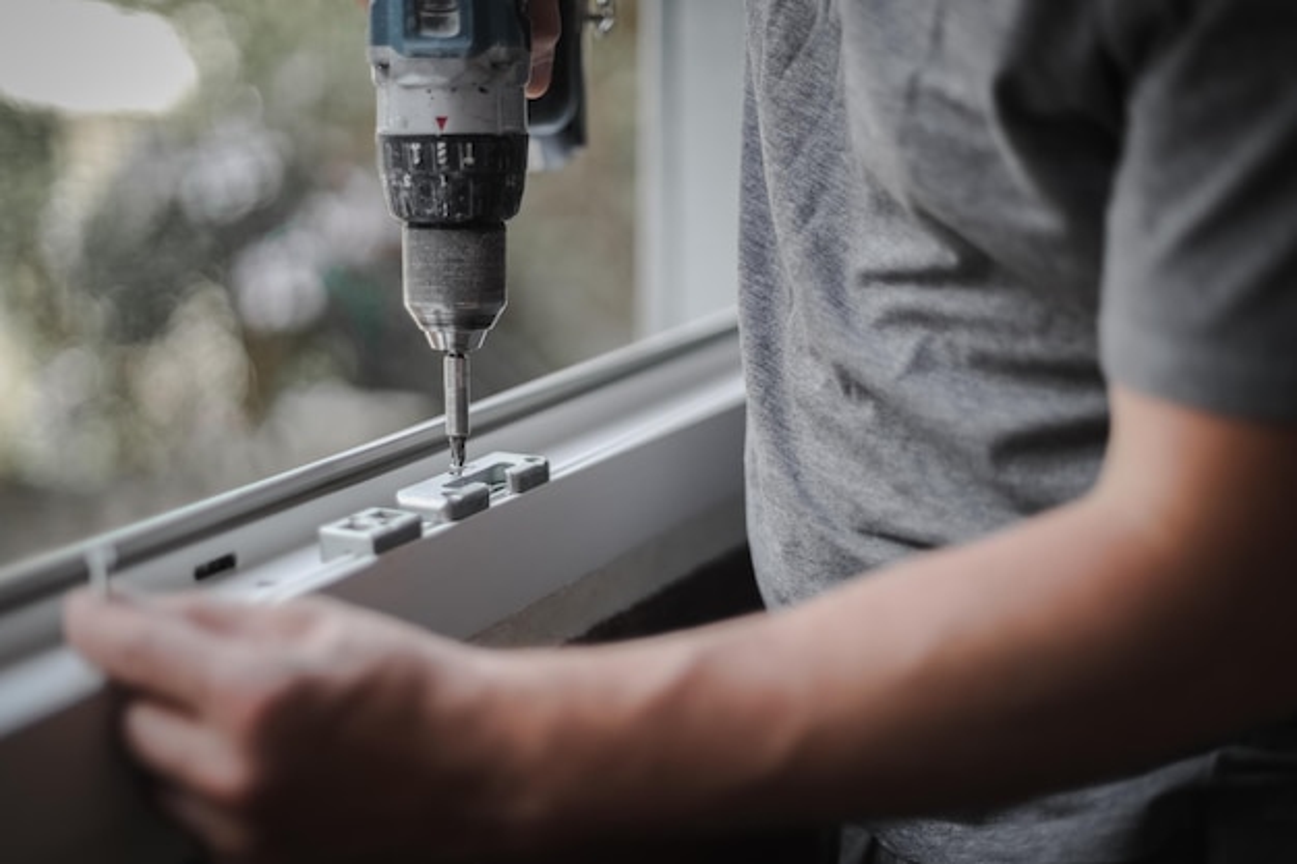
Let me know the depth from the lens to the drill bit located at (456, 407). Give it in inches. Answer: 35.5 in
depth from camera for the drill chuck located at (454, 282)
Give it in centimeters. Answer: 85.7 cm
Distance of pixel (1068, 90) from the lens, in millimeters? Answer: 663 mm
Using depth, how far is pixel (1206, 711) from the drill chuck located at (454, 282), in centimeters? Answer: 35.8 cm
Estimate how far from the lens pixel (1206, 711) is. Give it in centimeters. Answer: 66.1 cm
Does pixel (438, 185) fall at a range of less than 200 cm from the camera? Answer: yes
